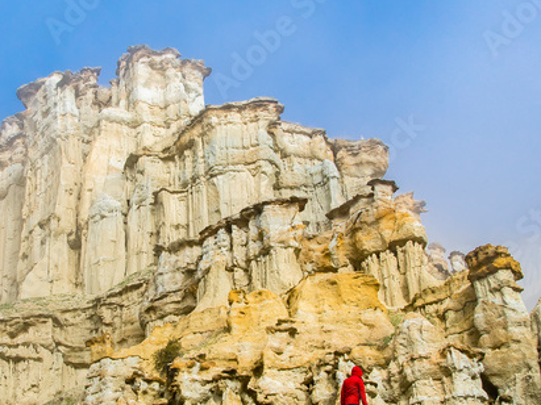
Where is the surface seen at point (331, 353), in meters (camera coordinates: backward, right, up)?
(-26.28, 1.65, -4.16)

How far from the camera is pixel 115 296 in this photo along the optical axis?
5335 cm

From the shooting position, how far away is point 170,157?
203 feet

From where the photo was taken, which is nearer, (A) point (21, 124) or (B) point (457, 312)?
(B) point (457, 312)

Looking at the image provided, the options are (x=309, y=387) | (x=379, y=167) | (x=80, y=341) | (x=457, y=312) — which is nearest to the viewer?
(x=309, y=387)

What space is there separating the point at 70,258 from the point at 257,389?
38431mm

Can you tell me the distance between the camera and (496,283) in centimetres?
3163

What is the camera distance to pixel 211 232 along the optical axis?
148 feet

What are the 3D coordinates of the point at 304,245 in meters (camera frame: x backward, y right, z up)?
(-42.38, 1.49, -1.91)

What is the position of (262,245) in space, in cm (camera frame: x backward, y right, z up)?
(-4268, -38, -193)

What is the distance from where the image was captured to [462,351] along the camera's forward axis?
1077 inches

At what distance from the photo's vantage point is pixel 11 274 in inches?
2716

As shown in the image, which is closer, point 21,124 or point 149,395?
point 149,395

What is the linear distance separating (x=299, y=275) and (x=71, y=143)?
3137cm

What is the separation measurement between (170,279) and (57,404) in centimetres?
819

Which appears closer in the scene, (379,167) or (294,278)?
(294,278)

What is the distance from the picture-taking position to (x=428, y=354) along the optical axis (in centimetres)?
2711

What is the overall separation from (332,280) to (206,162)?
27567mm

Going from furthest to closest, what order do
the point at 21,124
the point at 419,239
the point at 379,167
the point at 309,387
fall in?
the point at 21,124 > the point at 379,167 > the point at 419,239 > the point at 309,387

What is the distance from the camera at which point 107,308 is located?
2089 inches

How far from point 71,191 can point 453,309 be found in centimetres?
3783

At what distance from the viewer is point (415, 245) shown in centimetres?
4060

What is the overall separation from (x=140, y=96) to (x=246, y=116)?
12251 mm
